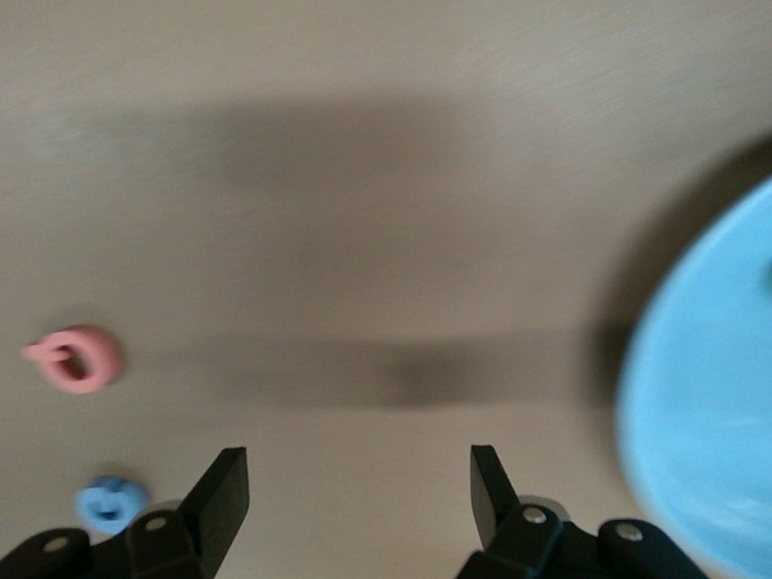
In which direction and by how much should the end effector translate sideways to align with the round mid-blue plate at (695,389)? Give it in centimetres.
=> right by 13.2
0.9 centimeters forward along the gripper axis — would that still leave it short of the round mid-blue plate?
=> Yes.
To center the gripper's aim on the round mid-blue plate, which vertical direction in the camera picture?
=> up
